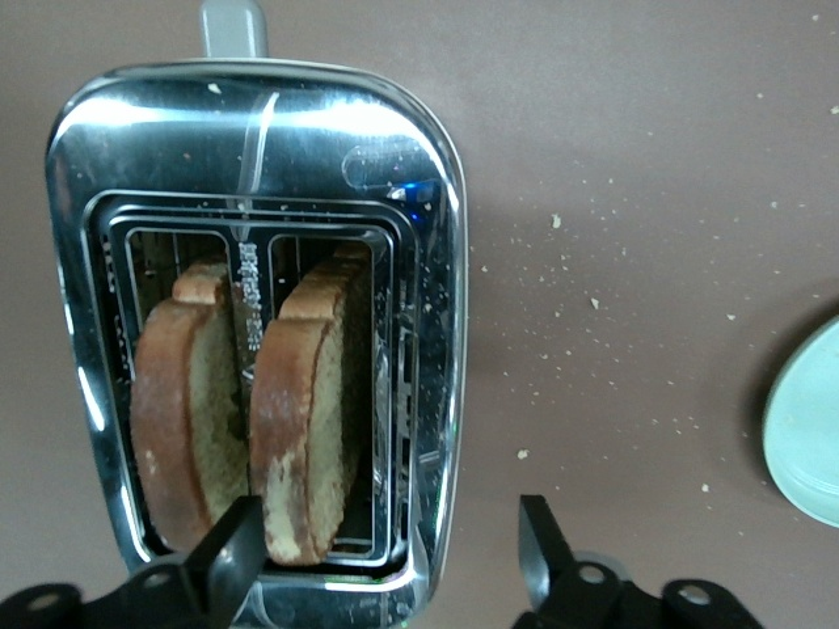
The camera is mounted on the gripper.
How much more must the gripper move forward for its fingers to be level with the toaster at (257, 164)? Answer in a sentence.
=> The approach-axis offset between the TCP and the toaster at (257, 164) is 0.9 centimeters.
The gripper needs to line up with the bread at (185, 392); what side-to-side move does that take? Answer in a sentence.
=> Centering the tool tip on the bread at (185, 392) calls for a sideways translation of 6.4 centimeters to the left.
How much reach is still needed along the approach axis to get level with the blue plate at (802, 412)? Answer in a sentence.
=> Moving straight along its axis, the tool tip reaches the level of the blue plate at (802, 412) after 20.9 centimeters.
